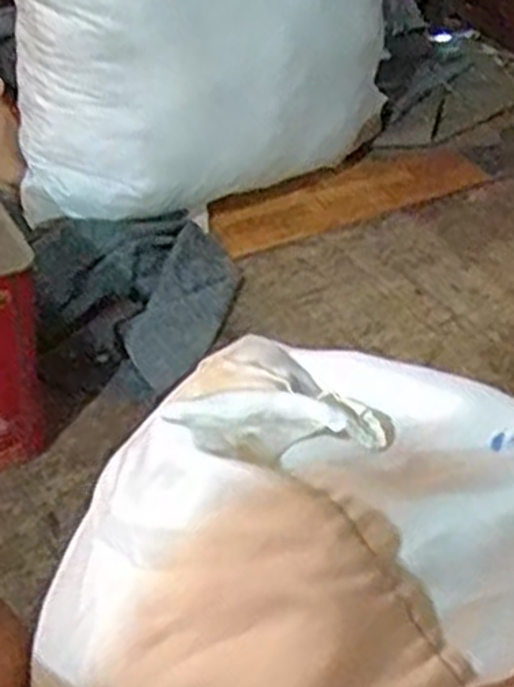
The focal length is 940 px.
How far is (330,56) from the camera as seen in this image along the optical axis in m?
1.221

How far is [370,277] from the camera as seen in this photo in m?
1.271

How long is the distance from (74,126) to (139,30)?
14.0cm

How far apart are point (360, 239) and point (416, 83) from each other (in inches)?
18.47

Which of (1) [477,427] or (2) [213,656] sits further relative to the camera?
(1) [477,427]

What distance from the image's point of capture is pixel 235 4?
1074mm

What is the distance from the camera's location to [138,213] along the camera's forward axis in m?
1.193

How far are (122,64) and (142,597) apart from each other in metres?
0.880

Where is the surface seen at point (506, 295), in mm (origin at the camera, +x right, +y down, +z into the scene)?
(338, -65, 1262)

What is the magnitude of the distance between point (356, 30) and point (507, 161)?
0.377 m

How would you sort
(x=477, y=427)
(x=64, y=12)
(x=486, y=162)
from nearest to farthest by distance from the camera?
(x=477, y=427) → (x=64, y=12) → (x=486, y=162)

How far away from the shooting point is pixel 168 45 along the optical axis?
1065 mm

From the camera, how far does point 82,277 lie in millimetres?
1129

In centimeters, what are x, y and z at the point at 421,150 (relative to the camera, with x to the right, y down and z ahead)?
(26.7, -31.1, 149.3)

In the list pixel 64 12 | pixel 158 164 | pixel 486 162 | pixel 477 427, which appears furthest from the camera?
pixel 486 162

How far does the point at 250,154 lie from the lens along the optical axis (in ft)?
4.006

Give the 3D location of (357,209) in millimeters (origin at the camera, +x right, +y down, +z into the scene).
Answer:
(149, -198, 1371)

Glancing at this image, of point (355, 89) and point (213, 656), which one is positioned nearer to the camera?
point (213, 656)

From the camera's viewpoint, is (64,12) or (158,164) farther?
(158,164)

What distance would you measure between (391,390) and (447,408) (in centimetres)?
2.1

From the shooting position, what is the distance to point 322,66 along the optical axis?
1211mm

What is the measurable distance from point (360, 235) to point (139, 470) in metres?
1.079

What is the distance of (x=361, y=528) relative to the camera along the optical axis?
271mm
